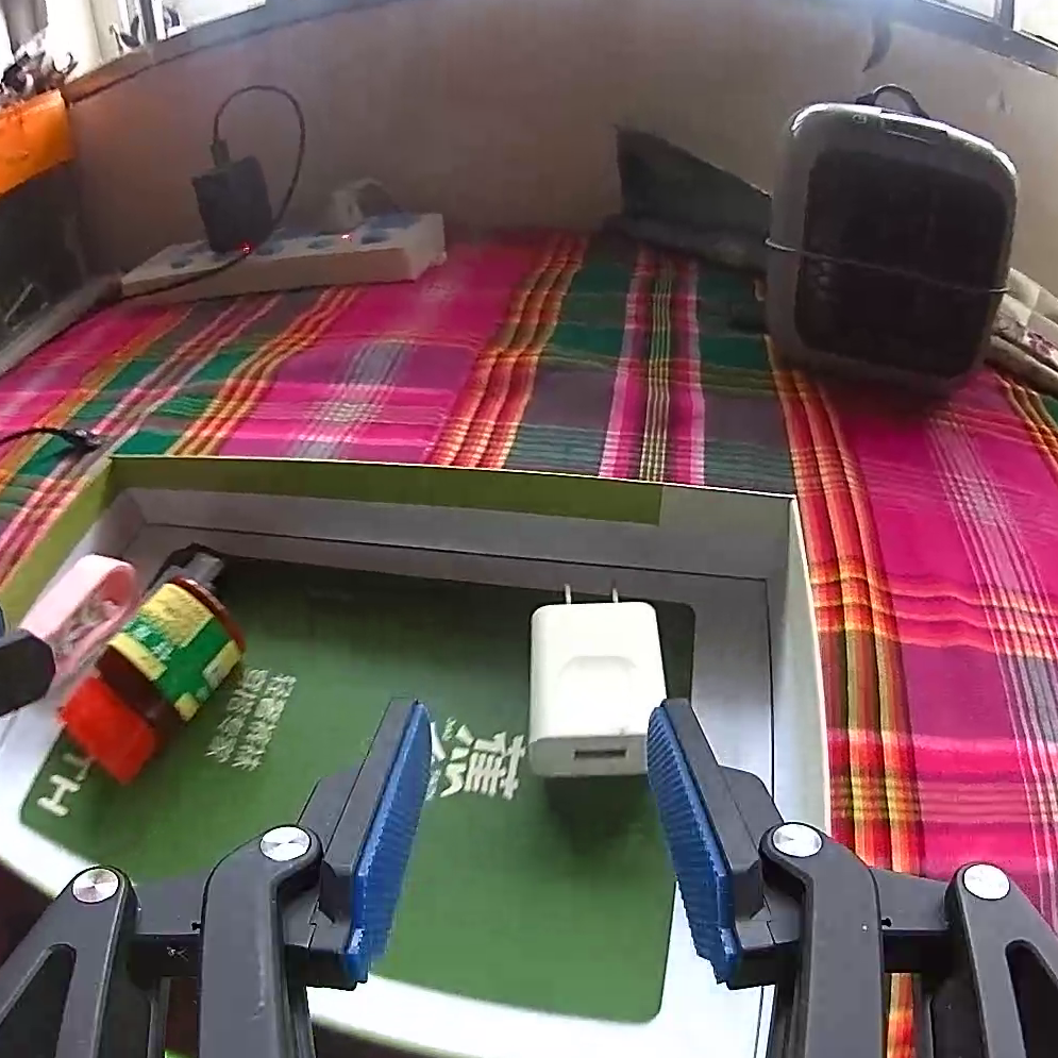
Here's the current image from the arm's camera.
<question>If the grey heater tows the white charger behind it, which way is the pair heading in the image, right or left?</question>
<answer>Right</answer>
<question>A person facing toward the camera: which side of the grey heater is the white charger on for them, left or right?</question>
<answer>Right</answer>
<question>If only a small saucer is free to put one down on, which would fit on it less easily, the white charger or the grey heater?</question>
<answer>The grey heater</answer>
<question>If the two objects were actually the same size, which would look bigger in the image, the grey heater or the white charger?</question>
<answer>The white charger</answer>
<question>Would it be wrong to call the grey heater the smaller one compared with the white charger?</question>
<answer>Yes</answer>
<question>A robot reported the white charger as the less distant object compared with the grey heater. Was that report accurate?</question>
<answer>Yes</answer>
